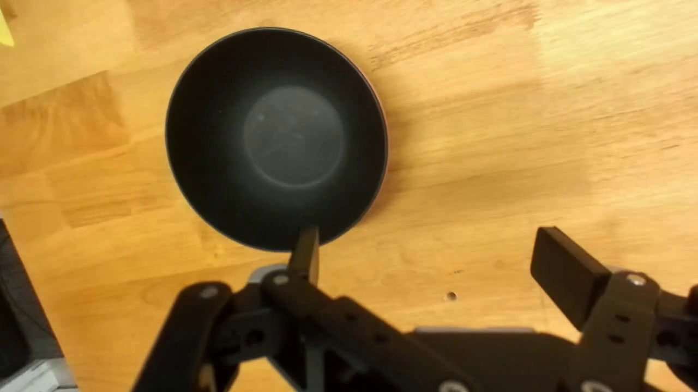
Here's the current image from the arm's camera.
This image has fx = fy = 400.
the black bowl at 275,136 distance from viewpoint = 38.5 cm.
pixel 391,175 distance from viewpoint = 37.4 cm.
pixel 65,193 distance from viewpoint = 47.6 cm.
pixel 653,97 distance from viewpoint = 31.0 cm.
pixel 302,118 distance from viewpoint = 37.4 cm.
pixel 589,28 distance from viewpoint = 30.8 cm.
